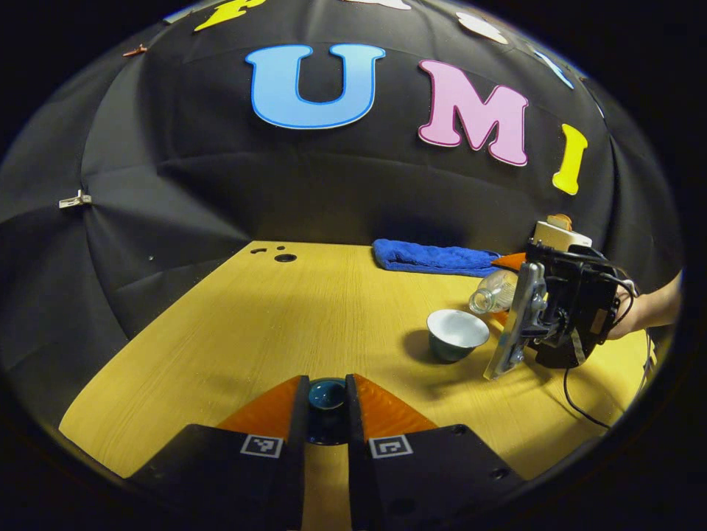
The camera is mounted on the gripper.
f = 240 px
Question: Estimate, in the real 3D scene, the distance from point x=176, y=398 to point x=294, y=143. (in cm)
Answer: About 59.7 cm

Question: Find the distance between the towel located at x=432, y=257 and the teacup located at x=456, y=333. (in cm)
Answer: About 35.9 cm

Question: What's the camera-distance offset of the towel located at x=432, y=257 beyond the teacup located at x=456, y=333 (cm)?
Answer: About 32.9 cm

